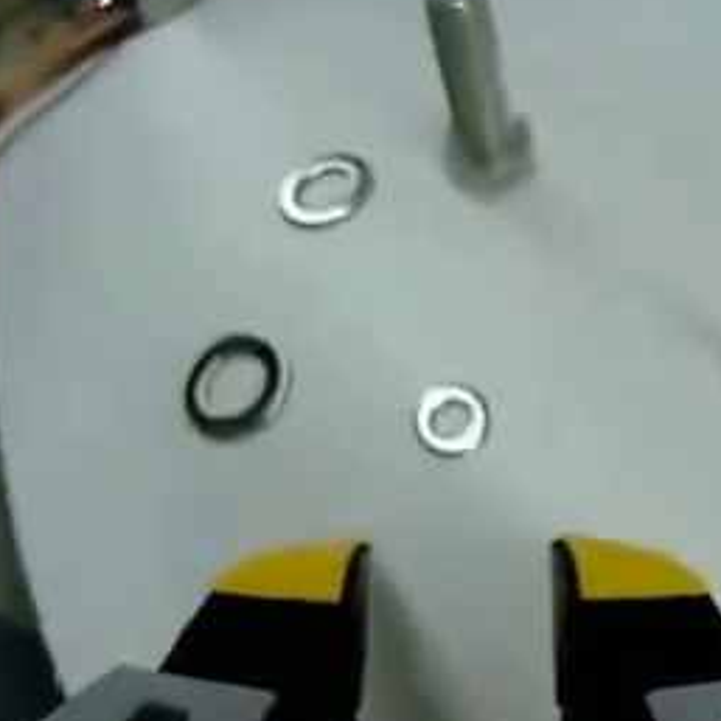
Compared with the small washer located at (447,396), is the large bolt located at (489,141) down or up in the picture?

Up

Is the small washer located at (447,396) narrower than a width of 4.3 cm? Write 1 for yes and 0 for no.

1

